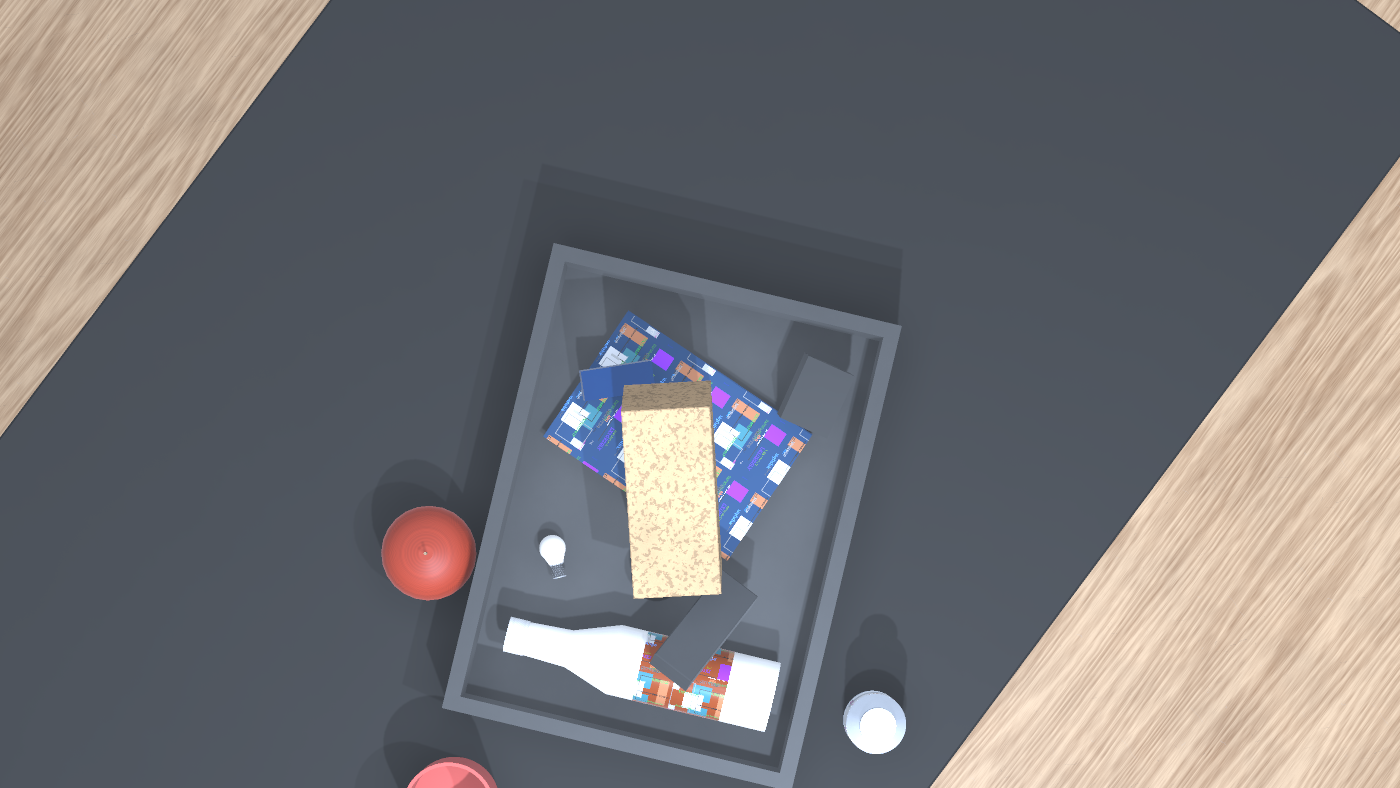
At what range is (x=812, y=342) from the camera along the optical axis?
3402 mm

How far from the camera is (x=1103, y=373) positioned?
134.02 inches

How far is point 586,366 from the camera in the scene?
133.91 inches

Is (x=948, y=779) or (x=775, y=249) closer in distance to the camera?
(x=775, y=249)

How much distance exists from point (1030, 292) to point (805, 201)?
208 mm

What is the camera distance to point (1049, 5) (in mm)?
3415

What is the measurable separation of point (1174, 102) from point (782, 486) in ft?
1.546

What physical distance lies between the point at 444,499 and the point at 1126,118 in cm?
67.0

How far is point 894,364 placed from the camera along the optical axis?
3.404 m

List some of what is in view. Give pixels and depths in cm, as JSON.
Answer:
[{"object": "bottle", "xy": [874, 722], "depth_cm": 328.5}]

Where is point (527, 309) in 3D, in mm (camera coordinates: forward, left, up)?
(3406, 148, 72)

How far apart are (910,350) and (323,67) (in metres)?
0.559

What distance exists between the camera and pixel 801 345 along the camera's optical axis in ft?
11.161

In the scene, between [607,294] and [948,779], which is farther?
[948,779]

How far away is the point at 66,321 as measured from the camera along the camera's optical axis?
13.487 ft

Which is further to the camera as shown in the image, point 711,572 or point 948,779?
point 948,779

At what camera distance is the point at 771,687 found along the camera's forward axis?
3.334 m

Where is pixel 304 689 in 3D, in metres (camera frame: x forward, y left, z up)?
(3.395, 0.338, -0.252)
